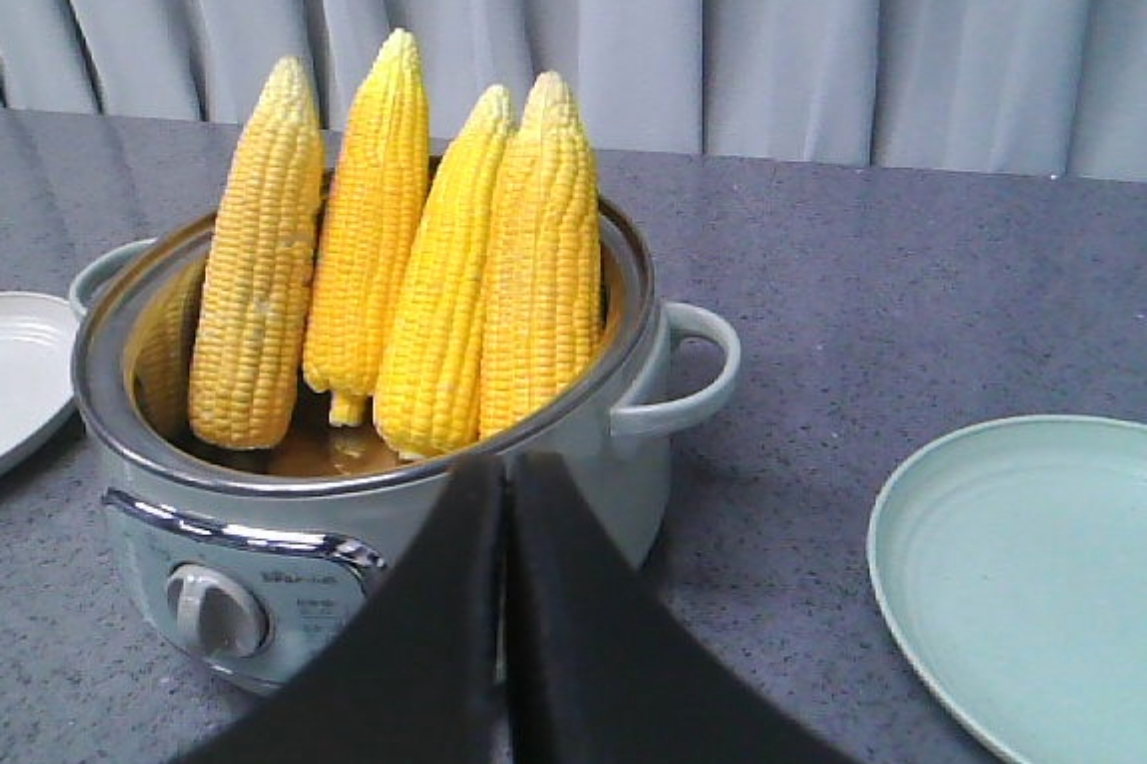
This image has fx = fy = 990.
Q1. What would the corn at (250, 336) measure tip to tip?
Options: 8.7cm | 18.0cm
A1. 18.0cm

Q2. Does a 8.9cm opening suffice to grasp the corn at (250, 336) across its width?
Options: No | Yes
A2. Yes

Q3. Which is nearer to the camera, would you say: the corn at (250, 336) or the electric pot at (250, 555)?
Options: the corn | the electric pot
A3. the electric pot

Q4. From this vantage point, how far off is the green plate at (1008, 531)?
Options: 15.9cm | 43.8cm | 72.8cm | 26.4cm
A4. 43.8cm

